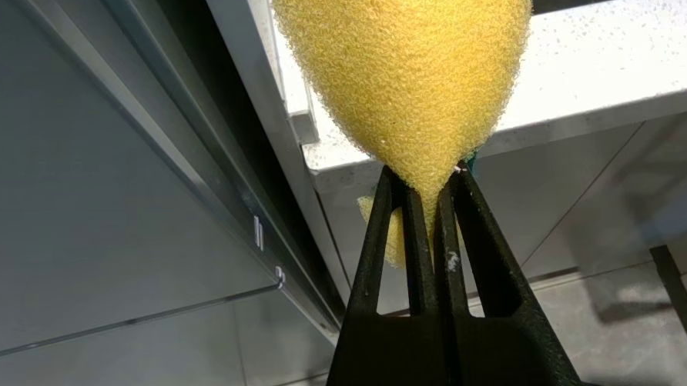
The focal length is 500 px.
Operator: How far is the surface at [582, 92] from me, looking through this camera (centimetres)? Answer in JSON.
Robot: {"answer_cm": 37.7}
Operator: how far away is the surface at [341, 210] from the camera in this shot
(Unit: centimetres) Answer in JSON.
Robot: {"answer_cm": 43.9}
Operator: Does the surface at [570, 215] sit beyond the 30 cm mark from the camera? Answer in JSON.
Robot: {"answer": true}
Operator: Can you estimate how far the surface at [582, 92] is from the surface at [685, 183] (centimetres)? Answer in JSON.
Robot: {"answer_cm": 40.2}
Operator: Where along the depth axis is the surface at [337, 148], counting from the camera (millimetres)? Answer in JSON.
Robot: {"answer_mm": 361}
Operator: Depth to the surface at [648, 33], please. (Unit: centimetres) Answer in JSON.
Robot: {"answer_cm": 39.2}
